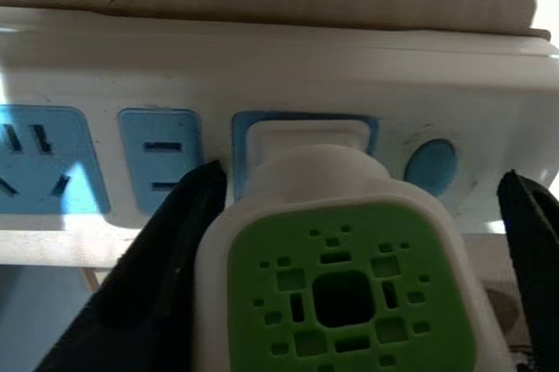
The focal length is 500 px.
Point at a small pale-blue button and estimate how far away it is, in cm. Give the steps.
Position in the image: (431, 167)
Endpoints: (413, 153), (455, 175)
Apparent span = √((455 − 413)² + (175 − 153)²) = 47 px
Physical span ≈ 1.3 cm
Distance = focal length × physical span / apparent span = 500 × 1.3 / 47 = 13.8 cm
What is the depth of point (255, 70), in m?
0.117
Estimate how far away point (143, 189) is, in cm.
13.6
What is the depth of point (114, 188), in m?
0.136
